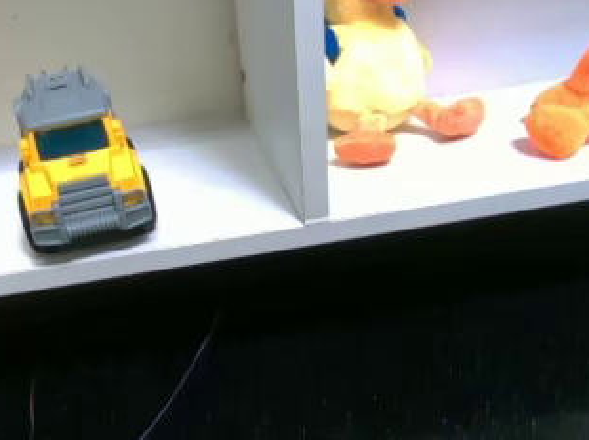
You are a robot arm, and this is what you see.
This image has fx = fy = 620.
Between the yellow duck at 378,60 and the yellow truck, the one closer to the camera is the yellow truck.
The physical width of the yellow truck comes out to 5 cm.
